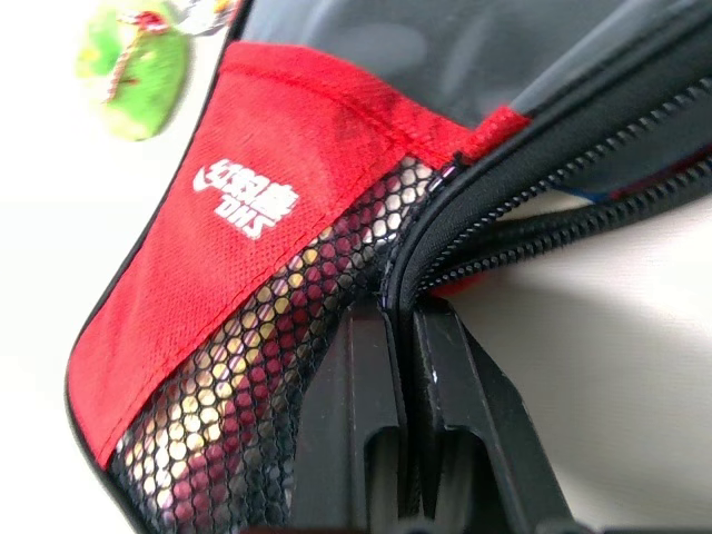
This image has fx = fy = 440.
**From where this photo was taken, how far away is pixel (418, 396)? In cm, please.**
7.0 cm

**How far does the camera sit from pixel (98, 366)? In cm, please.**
13.6 cm

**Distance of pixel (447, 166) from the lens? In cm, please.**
7.8 cm

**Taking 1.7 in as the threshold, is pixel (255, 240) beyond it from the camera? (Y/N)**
Y

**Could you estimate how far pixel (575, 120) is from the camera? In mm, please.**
67 mm

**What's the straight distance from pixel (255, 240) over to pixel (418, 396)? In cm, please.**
5.5 cm

